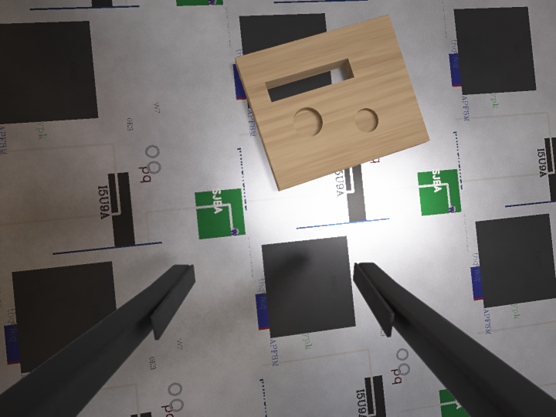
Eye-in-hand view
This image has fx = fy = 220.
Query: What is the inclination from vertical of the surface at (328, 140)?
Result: about 90 deg
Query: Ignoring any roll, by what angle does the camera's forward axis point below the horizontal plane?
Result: about 86 deg
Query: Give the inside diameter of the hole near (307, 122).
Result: about 0.8 inches
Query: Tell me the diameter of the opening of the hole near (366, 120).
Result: about 0.7 inches
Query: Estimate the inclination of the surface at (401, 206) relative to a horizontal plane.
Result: about 0 deg
